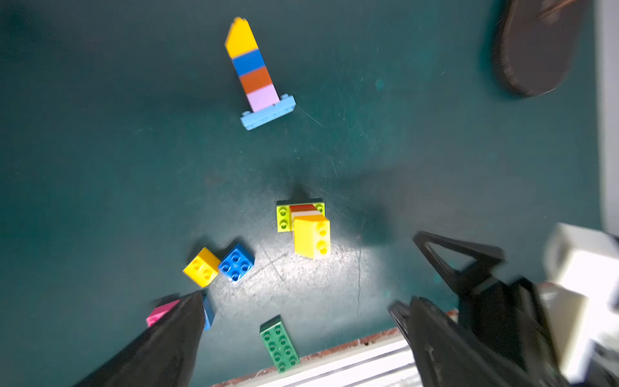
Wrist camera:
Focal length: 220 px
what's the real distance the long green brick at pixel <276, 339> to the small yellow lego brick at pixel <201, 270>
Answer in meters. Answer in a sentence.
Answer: Measured in 3D, the distance from the long green brick at pixel <276, 339> to the small yellow lego brick at pixel <201, 270> is 0.137 m.
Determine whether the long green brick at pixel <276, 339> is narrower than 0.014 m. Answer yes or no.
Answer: No
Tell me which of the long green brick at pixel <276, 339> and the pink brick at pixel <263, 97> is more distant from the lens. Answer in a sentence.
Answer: From the camera's viewpoint, the farther of the long green brick at pixel <276, 339> and the pink brick at pixel <263, 97> is the long green brick.
